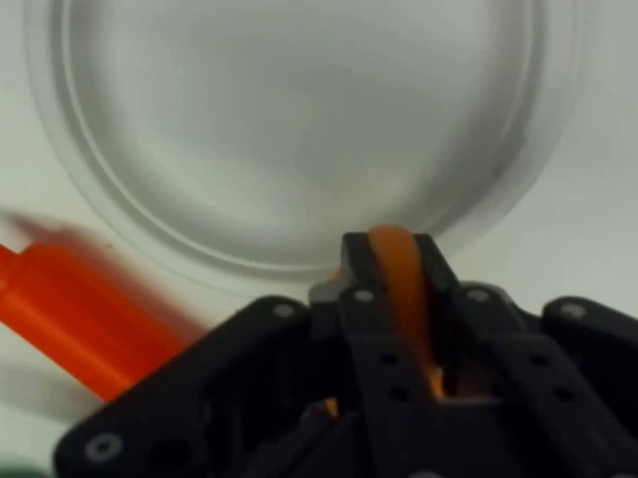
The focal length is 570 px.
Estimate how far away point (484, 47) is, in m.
0.190
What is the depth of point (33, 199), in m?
0.234
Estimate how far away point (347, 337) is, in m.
0.107
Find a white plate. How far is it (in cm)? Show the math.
Location: (303, 73)
Endpoints: (38, 105), (570, 105)
Apparent span = 570 - 38 = 532 px
Physical span ≈ 19.0 cm
Distance from the camera = focal length * physical span / apparent span = 570 * 19.0 / 532 = 20.4 cm
